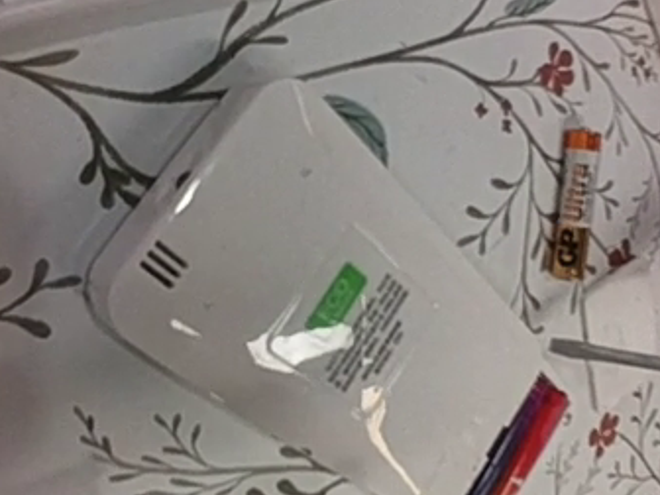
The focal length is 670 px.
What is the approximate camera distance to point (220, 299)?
112mm

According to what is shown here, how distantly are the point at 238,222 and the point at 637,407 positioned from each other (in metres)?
0.194

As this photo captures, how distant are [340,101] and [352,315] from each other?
0.045m

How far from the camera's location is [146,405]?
0.126 m

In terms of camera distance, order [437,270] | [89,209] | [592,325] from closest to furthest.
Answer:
[89,209]
[437,270]
[592,325]

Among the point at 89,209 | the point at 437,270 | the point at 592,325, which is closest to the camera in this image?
the point at 89,209

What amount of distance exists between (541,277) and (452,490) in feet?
0.218

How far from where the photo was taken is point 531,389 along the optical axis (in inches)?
6.64

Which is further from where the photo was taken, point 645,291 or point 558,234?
point 645,291

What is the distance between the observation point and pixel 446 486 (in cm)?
15.4

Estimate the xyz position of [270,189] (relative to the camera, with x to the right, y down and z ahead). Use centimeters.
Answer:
(-1.0, -1.0, 11.3)

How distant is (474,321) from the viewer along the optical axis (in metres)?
0.149

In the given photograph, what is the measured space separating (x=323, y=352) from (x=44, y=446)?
0.185ft

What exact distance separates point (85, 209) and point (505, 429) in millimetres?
115

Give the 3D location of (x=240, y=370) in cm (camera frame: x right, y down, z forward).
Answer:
(-1.6, 2.2, 11.6)

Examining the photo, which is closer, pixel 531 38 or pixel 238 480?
pixel 238 480

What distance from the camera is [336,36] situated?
136 millimetres

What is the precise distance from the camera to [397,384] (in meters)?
0.138

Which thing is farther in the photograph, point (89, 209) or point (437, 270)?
point (437, 270)

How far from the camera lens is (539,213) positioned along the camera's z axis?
0.181 m

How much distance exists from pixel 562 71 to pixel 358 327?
0.332 feet

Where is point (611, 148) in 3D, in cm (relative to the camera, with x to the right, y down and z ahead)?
(8.9, -3.0, 19.7)

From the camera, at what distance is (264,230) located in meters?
0.114
